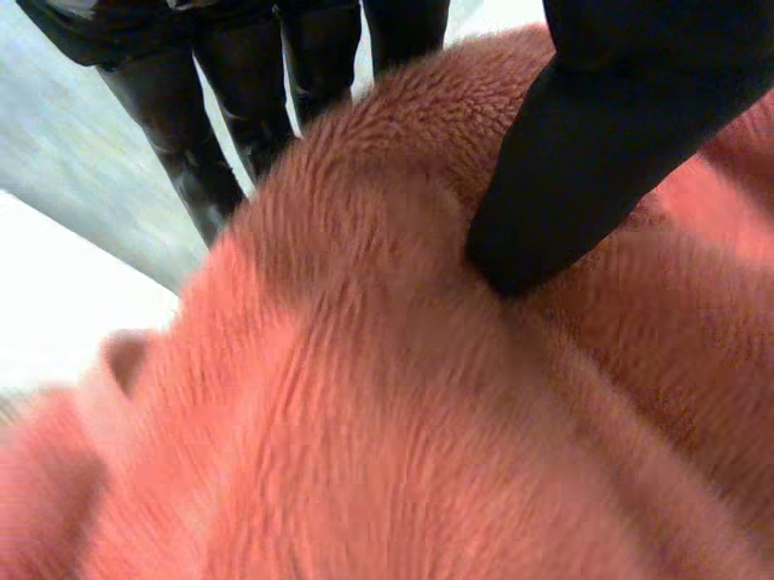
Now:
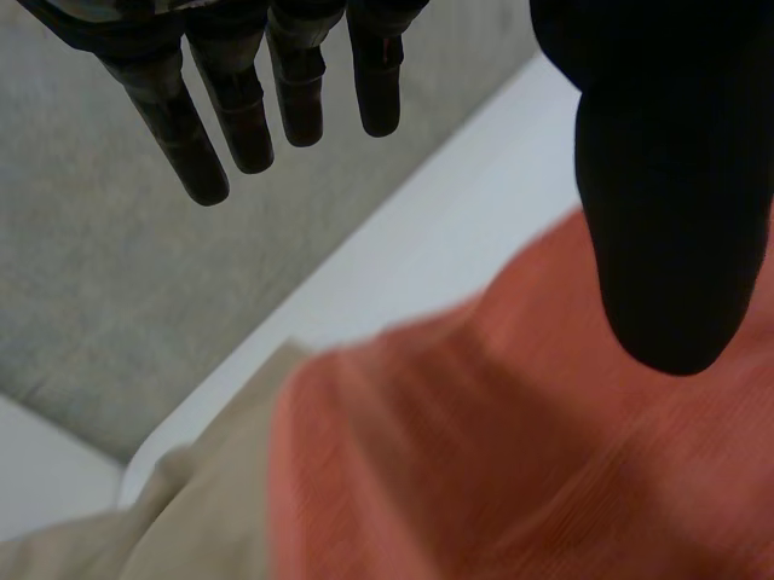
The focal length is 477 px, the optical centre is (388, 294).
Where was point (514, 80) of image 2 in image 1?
out of view
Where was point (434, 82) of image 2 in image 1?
out of view
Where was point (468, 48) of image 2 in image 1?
out of view
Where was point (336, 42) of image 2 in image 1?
out of view
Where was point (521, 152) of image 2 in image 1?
out of view
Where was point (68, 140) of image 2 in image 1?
out of view
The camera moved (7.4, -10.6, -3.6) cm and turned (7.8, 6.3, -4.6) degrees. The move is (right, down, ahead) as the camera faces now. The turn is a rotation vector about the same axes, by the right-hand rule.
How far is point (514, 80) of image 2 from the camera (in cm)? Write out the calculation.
Match in image 1: out of view, so can't triangulate
Depth ≈ 66.4 cm
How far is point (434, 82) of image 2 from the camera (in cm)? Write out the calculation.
Match in image 1: out of view, so can't triangulate
Depth ≈ 63.5 cm
